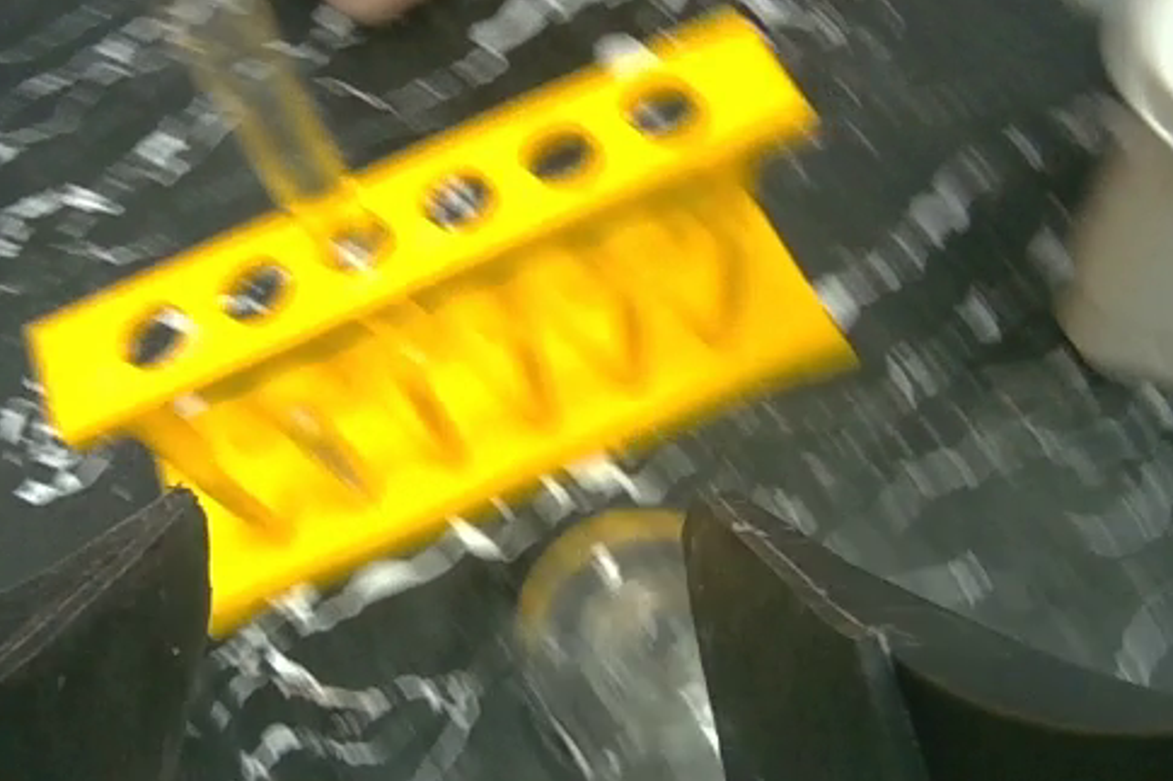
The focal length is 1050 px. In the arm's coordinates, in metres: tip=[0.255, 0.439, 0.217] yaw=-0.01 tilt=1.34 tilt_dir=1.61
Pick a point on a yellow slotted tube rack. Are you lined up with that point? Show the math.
Yellow slotted tube rack: at (574, 303)
Where the gripper would land, going straight down: (560, 710)
Gap right in the picture: about 0.014 m
Gap up in the picture: about 0.131 m
Picture right, in the arm's axes = (cos(yaw), sin(yaw)) = (cos(-0.01), sin(-0.01)) = (1.000, -0.010)
Picture up, in the arm's axes = (-sin(yaw), cos(yaw)) = (0.010, 1.000)
Move = gap right * picture right + gap up * picture up = 0.014 * (1.000, -0.010) + 0.131 * (0.010, 1.000) = (0.015, 0.131) m
Goal = tip + move = (0.255, 0.439) + (0.015, 0.131) = (0.270, 0.570) m
Length of the move = sqrt(0.015^2 + 0.131^2) = 0.132 m
Lined up (within 0.02 m)? 0.132 >= 0.02, so no
